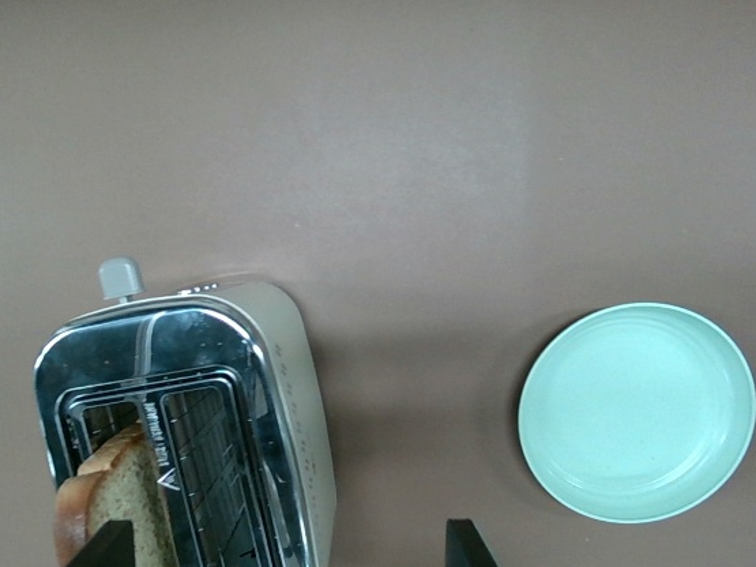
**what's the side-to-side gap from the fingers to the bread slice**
left by 11.3 cm

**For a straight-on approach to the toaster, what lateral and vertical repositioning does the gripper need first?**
left by 6.0 cm, up by 3.0 cm

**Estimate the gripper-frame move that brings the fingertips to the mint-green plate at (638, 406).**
right by 29.0 cm, down by 3.3 cm, forward by 30.5 cm

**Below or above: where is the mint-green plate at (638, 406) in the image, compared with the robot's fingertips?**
above

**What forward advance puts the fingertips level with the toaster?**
14.4 cm

